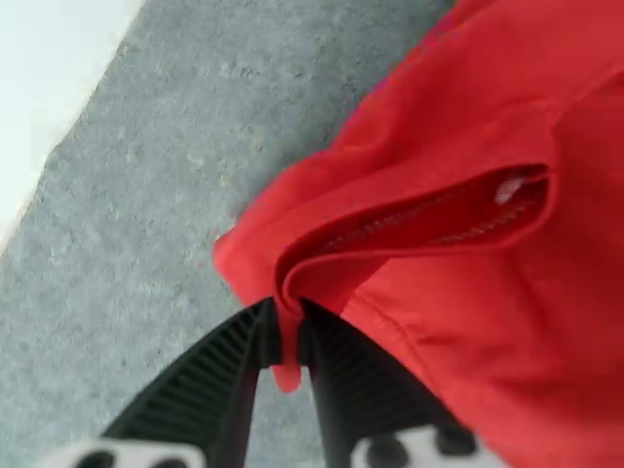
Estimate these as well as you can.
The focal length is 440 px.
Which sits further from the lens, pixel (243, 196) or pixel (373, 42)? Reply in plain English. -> Pixel (243, 196), by depth.
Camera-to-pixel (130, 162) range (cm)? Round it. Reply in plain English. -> Roughly 26 centimetres from the viewpoint.
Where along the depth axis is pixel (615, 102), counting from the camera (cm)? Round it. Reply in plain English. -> I'd estimate 15 centimetres.
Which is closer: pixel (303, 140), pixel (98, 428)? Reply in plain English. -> pixel (303, 140)
